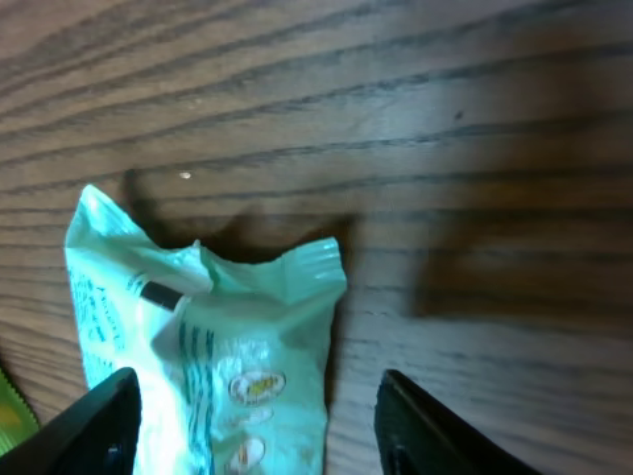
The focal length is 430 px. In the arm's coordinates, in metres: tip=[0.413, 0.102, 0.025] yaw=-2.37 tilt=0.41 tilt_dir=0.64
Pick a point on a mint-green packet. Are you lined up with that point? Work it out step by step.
Mint-green packet: at (214, 323)
Going straight down, the gripper lands at: (272, 363)
Error right in the picture ≈ -0.013 m
Error up in the picture ≈ 0.013 m
Picture right, in the arm's axes = (cos(yaw), sin(yaw)) = (cos(-2.37), sin(-2.37)) = (-0.717, -0.697)
Picture up, in the arm's axes = (-sin(yaw), cos(yaw)) = (0.697, -0.717)
Move = error right × picture right + error up × picture up = -0.013 × (-0.717, -0.697) + 0.013 × (0.697, -0.717) = (0.018, 0.000) m
Target = tip + move = (0.413, 0.102) + (0.018, 0.000) = (0.431, 0.102) m
Distance to move = √(0.018² + 0.000²) = 0.018 m
Lined up (within 0.02 m)? 0.018 < 0.02, so yes
